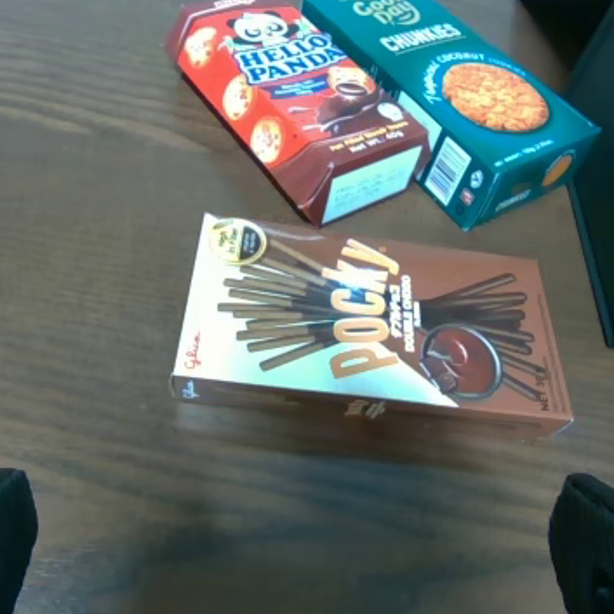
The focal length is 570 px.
* **the Hello Panda box seen at 326,133 left-right relation to gripper:** Right.
* **TCP to the Hello Panda box seen at 326,133 along tool axis:** 0.185 metres.
* **the teal cardboard cookie box seen at 512,138 left-right relation to gripper:** Right.
* **remaining stroke from the gripper tips to the teal cardboard cookie box seen at 512,138:** 0.202 metres.
